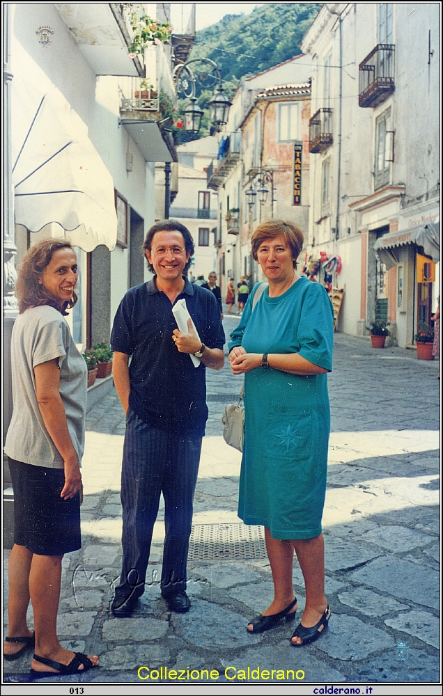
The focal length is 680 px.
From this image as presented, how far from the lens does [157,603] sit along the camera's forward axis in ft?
9.63

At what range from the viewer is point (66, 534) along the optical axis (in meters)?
2.37

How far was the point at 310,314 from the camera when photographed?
2494mm

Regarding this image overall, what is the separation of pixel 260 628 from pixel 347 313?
12.2m

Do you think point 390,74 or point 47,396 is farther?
point 390,74

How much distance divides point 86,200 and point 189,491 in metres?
1.65

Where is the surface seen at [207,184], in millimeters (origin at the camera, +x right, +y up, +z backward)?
(-148, 1698, -7012)

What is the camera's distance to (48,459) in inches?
91.0

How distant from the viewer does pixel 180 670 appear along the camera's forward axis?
236cm

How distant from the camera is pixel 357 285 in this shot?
16.5 meters

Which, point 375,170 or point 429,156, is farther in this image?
point 375,170

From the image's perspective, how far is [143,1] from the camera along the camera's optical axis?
4609 mm

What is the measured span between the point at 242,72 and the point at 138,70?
2500 mm

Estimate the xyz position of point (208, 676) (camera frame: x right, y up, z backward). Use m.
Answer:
(-0.04, -1.13, -2.33)

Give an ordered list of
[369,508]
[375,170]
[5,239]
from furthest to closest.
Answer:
[375,170]
[369,508]
[5,239]

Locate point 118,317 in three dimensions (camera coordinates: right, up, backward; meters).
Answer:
(-0.42, 0.12, -2.79)

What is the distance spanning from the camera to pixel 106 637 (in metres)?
2.59

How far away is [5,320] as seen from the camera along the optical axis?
3330 mm

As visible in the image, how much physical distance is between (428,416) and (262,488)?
16.1 feet

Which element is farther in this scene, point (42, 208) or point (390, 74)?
point (390, 74)

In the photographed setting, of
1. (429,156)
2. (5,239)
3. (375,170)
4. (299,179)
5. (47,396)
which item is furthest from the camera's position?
(375,170)

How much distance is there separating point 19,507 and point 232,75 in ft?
7.95

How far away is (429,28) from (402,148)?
1007 centimetres
